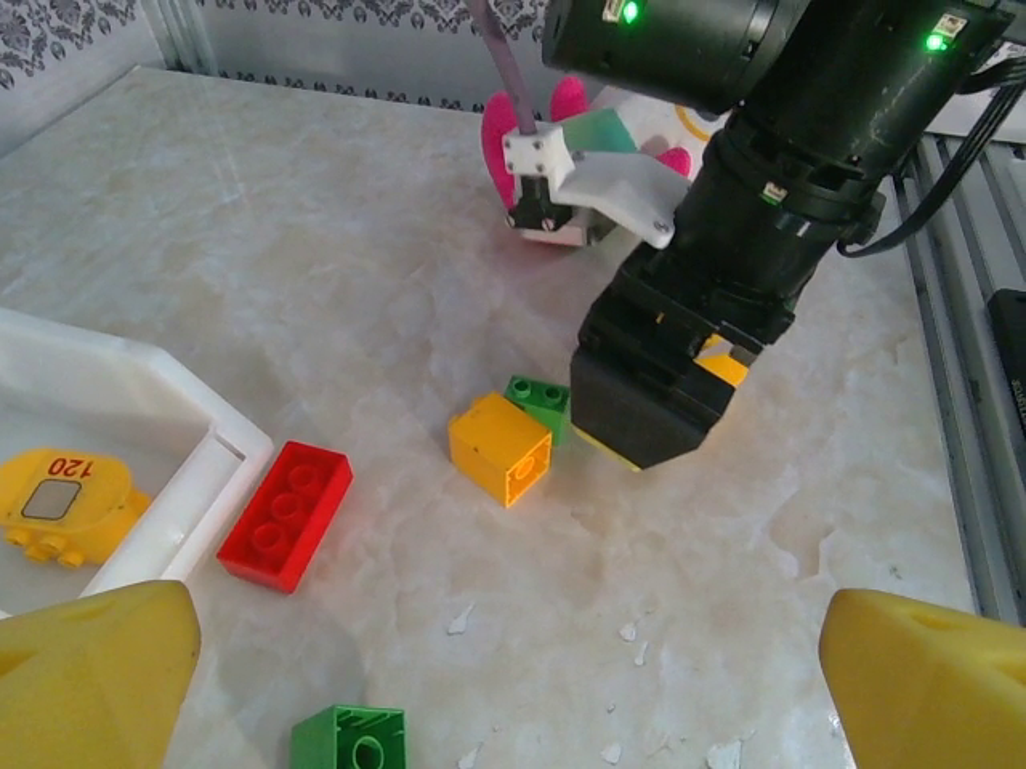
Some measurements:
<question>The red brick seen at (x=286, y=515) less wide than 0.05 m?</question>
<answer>yes</answer>
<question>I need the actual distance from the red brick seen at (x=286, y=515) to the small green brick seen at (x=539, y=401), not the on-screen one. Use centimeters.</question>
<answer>Looks like 12.9 cm.</answer>
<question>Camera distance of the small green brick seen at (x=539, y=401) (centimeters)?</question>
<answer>Maybe 31.1 cm.</answer>
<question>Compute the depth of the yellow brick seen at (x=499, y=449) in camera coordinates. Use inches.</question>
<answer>11.5 in, roughly.</answer>
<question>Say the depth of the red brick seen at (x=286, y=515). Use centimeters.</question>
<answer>Depth: 28.2 cm.</answer>
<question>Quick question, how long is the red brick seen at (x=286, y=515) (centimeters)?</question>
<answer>6.5 cm, roughly.</answer>
